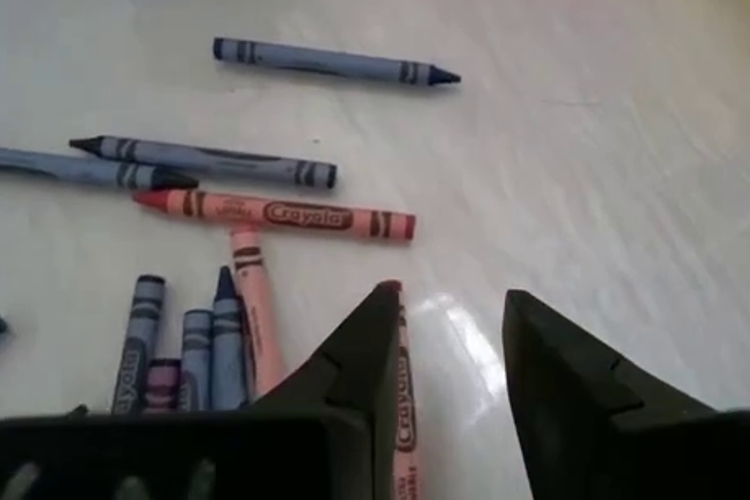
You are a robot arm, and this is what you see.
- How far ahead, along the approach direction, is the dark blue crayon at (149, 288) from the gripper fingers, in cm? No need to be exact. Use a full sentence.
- Looking down the gripper's axis, the fingertips are behind the dark blue crayon at (149, 288) by 4 cm.
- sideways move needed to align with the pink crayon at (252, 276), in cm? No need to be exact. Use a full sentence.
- Laterally, the pink crayon at (252, 276) lies away from the gripper tips by 6 cm left.
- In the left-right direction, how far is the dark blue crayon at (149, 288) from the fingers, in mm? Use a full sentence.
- The left/right gap between the gripper fingers and the dark blue crayon at (149, 288) measures 86 mm left.
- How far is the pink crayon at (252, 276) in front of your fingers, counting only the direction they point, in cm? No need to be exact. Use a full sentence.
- The forward offset of the pink crayon at (252, 276) from the gripper's fingertips along the approach axis is 5 cm.
